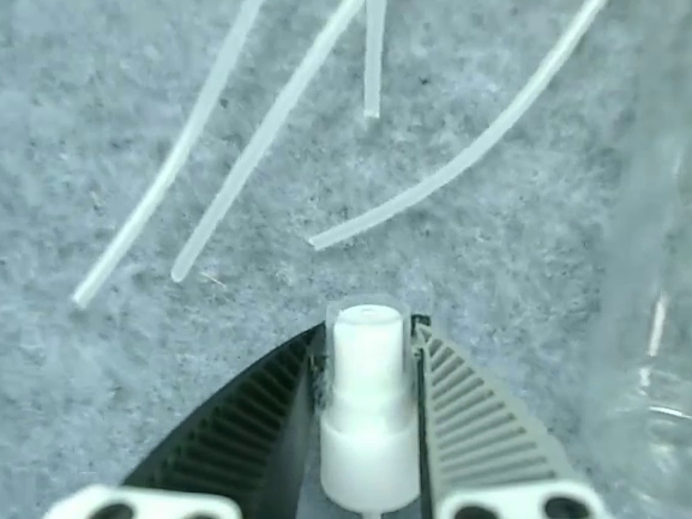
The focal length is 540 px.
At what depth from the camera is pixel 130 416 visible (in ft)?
0.46

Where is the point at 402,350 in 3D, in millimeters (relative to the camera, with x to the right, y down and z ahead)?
(12, 20, 118)

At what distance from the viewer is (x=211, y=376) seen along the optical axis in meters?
0.14

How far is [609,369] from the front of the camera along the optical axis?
0.13 metres

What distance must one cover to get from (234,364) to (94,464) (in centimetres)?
5.1

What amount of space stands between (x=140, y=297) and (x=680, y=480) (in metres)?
0.14

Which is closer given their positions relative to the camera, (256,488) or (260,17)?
(256,488)

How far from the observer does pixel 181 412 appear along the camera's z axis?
0.14m

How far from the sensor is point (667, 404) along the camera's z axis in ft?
0.42

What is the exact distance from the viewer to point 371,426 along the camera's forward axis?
0.12 meters

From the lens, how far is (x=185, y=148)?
0.393ft

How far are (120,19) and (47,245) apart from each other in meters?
0.06

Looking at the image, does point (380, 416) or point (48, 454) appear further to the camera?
point (48, 454)

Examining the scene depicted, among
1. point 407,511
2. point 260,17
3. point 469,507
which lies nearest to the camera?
point 469,507

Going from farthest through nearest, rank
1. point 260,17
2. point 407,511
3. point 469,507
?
point 407,511 → point 260,17 → point 469,507

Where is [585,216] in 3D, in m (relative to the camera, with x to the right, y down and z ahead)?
(0.052, -0.009, 0.116)

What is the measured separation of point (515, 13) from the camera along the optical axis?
4.16 inches

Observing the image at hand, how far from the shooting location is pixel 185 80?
11.5 centimetres

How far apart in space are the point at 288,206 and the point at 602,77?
0.229 feet

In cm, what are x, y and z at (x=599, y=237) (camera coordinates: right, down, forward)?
(5.5, -0.5, 11.7)

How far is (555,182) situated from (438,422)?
5.7 centimetres

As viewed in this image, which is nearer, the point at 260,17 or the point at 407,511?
the point at 260,17
